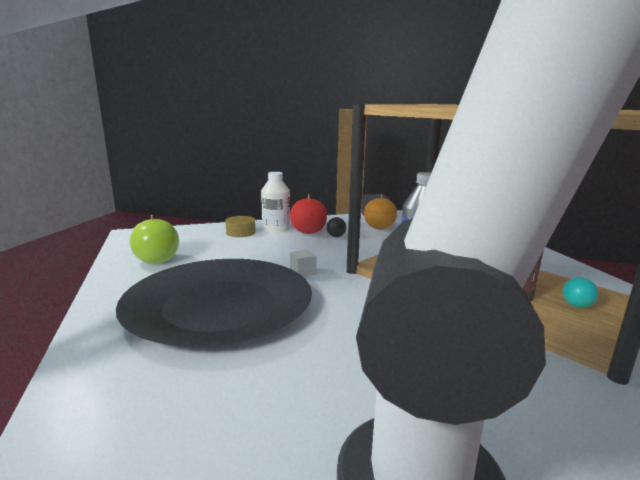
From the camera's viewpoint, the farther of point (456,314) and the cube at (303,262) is the cube at (303,262).
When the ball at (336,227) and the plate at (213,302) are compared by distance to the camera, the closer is the plate.
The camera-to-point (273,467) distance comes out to 338 mm.
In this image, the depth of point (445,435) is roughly 243 mm.
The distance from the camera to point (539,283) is 649 mm.
